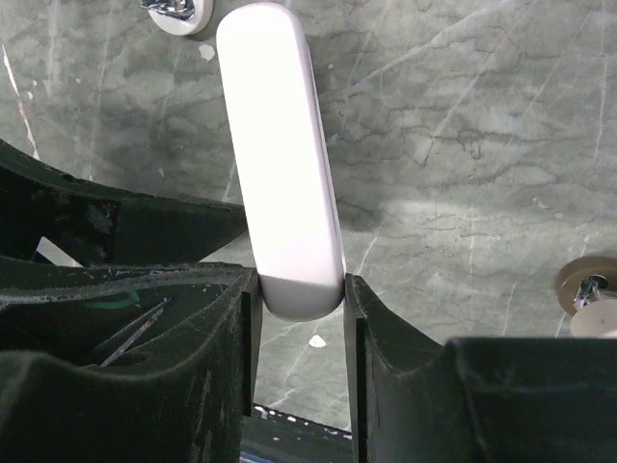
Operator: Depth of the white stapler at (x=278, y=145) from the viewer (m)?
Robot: 0.133 m or so.
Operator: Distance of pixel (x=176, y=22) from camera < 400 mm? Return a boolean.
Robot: True
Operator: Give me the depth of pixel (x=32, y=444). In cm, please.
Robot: 3.8 cm from the camera.
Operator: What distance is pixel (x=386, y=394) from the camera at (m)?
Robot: Somewhere near 0.063 m.
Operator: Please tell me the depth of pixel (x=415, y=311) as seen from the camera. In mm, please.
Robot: The camera is 208 mm from pixel (x=415, y=311).
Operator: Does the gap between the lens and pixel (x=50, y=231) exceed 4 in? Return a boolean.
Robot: True
